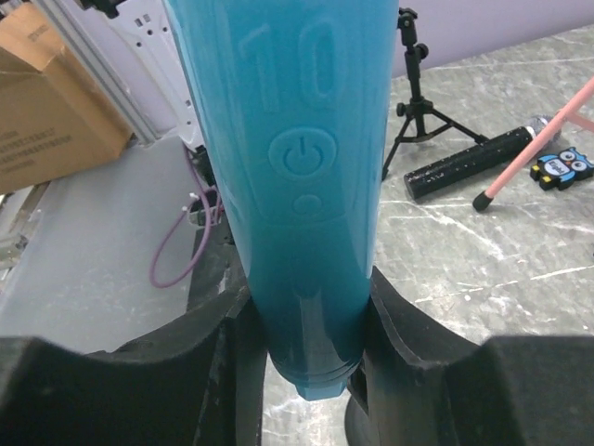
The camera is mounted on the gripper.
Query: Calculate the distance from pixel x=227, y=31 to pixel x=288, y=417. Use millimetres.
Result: The distance is about 457 millimetres.
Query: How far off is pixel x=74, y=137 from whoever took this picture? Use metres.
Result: Approximately 0.874 metres.
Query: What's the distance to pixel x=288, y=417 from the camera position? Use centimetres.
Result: 44.5 centimetres.
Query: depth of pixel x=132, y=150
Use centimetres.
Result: Depth: 93.6 centimetres.
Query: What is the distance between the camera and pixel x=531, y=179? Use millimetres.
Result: About 535 millimetres.
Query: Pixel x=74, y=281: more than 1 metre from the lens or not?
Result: No
